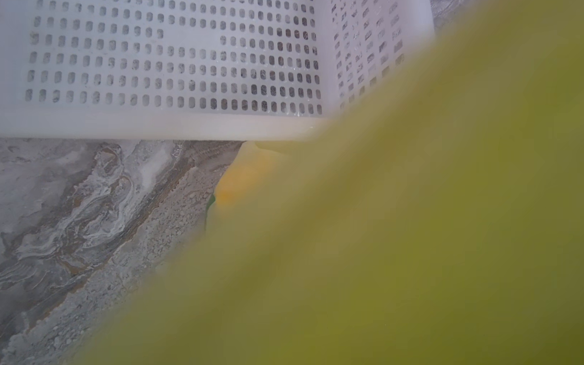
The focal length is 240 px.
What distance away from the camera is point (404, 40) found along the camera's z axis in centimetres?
17.6

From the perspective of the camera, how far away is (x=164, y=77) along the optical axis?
230 millimetres

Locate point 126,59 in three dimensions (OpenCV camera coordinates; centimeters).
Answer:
(-14.9, -10.3, 22.7)

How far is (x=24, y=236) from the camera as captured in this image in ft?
0.63

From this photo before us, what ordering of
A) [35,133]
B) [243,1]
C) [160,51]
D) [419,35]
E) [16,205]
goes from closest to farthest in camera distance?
[35,133] < [419,35] < [16,205] < [160,51] < [243,1]

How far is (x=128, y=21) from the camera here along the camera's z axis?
23.3cm

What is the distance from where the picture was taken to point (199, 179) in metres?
0.22

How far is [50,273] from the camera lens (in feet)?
0.63

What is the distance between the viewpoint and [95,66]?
221mm

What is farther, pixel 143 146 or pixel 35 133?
pixel 143 146

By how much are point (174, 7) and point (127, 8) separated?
0.04 metres

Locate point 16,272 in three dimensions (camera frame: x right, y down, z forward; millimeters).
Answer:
(-205, 63, 188)

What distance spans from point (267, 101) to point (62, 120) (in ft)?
0.52

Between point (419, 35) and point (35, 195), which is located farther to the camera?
point (35, 195)

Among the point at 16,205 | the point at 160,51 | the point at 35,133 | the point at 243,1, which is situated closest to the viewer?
the point at 35,133

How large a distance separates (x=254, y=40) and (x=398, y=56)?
148 millimetres

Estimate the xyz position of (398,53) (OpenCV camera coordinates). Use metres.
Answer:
(0.080, -0.090, 0.181)

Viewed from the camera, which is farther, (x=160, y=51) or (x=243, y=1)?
(x=243, y=1)

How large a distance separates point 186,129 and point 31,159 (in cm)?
17.5

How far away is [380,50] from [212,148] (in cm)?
16.6

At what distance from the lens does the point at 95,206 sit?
20.5 centimetres

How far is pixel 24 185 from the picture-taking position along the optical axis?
19.9 centimetres

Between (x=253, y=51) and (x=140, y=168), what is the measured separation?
151 mm
